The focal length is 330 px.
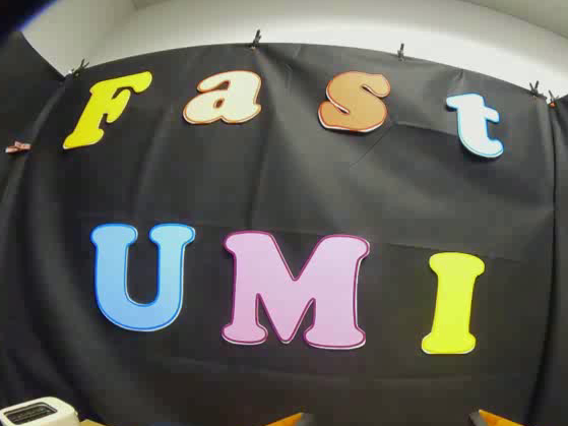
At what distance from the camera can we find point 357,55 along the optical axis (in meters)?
0.998

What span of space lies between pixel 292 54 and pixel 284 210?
621 millimetres

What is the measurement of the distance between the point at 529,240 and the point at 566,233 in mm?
134

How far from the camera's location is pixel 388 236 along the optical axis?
0.803m

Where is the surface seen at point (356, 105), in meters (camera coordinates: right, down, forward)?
(0.186, -0.371, 0.931)

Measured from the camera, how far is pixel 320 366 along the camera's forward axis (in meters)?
0.714

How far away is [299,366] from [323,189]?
19.98 inches

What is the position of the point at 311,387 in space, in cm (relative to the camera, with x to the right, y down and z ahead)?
(4.2, 47.4, 69.9)

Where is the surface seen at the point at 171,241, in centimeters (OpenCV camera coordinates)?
(-30.4, 7.0, 85.5)

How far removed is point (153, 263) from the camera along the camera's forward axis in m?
0.842

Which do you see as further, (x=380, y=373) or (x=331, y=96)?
(x=331, y=96)

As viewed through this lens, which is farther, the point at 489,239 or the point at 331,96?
the point at 331,96

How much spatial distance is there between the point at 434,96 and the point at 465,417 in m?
1.110

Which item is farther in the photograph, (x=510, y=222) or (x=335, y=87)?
(x=335, y=87)

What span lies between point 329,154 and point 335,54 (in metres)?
0.448

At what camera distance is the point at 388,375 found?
68.6cm

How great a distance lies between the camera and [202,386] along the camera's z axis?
28.68 inches

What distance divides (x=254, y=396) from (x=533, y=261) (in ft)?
2.895

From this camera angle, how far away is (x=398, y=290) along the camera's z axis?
2.479 ft

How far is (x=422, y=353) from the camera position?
0.695m

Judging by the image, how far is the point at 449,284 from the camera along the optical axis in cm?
74.6
